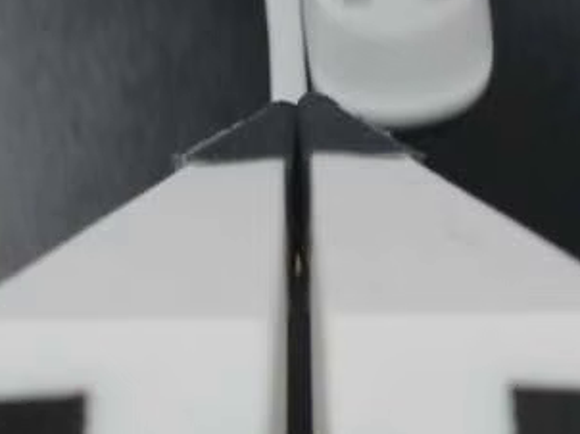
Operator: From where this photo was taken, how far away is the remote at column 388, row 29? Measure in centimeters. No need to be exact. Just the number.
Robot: 30
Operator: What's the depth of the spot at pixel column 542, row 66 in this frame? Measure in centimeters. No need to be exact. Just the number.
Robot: 32
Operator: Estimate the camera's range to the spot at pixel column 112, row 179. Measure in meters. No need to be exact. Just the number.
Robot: 0.32
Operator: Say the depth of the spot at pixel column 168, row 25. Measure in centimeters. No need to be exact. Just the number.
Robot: 33
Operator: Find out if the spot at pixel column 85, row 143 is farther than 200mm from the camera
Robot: Yes
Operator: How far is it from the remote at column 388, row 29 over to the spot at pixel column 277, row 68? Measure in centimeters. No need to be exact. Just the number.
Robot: 4
